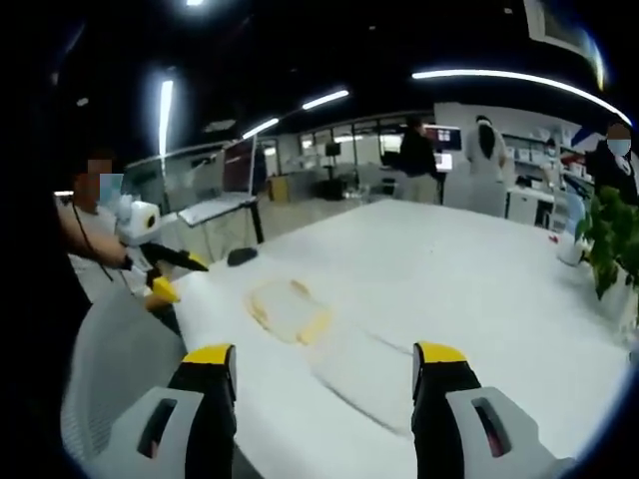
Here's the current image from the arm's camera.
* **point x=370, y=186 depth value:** 3.11 metres.
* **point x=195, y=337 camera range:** 0.31 metres.
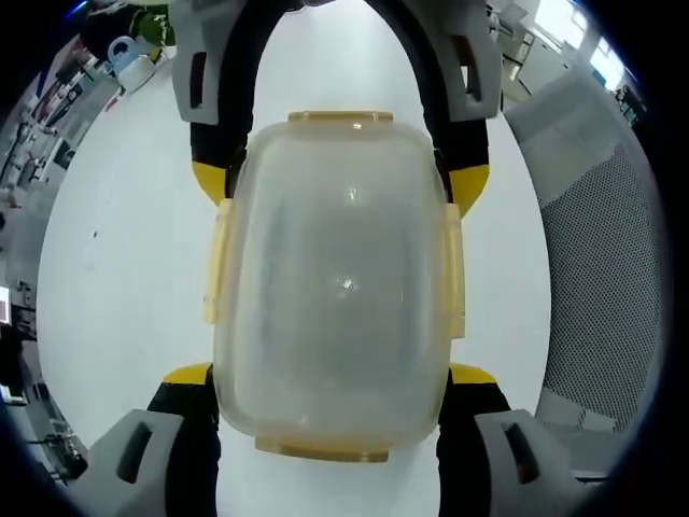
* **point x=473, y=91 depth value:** 0.05 metres.
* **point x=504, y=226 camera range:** 0.17 metres.
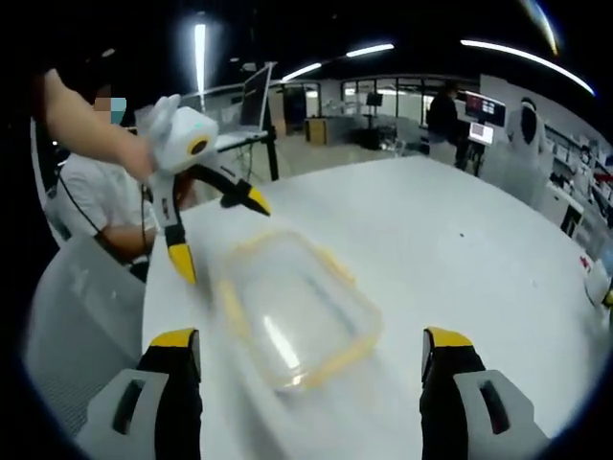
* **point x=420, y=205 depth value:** 0.46 metres.
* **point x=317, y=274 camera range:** 0.29 metres.
